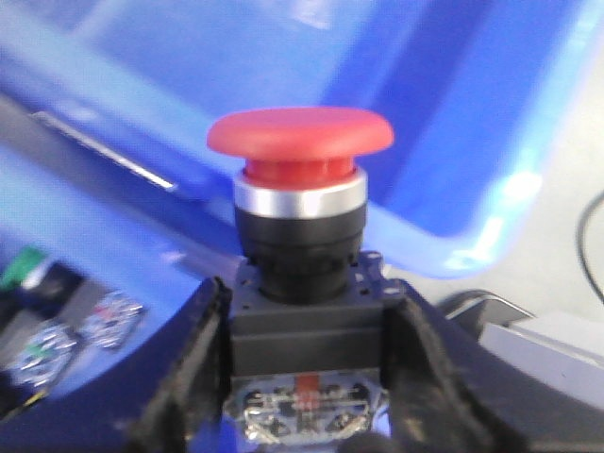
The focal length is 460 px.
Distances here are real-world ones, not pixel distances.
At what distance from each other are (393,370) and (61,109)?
6.20 inches

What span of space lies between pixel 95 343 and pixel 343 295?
8.34 inches

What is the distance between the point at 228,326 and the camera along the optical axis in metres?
0.105

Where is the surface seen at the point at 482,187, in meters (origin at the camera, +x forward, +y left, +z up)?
(0.191, -0.073, 0.008)

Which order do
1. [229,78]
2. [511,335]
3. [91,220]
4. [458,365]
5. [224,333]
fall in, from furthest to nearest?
[511,335] > [229,78] > [91,220] > [224,333] > [458,365]

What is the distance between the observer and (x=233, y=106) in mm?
344

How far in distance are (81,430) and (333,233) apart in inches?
2.27

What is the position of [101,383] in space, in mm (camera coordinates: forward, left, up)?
(74, 32, -28)

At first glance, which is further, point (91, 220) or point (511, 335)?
point (511, 335)

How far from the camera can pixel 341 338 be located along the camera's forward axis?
0.105m

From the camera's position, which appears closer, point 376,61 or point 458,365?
point 458,365

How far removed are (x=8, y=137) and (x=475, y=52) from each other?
1.021ft

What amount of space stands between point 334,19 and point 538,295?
3.136 ft

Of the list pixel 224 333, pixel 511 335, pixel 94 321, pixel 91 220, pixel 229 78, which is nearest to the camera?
pixel 224 333

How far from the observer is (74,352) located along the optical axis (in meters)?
0.271

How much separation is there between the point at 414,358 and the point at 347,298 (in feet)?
0.067

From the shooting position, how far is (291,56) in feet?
1.183

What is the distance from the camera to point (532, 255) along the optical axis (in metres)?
1.114

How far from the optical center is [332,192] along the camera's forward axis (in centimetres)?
9.6

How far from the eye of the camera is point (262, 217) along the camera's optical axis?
0.323 ft

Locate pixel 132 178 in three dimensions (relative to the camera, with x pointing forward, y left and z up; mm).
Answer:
(191, 69, 12)

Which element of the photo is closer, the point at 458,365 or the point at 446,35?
the point at 458,365

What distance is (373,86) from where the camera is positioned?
363 millimetres
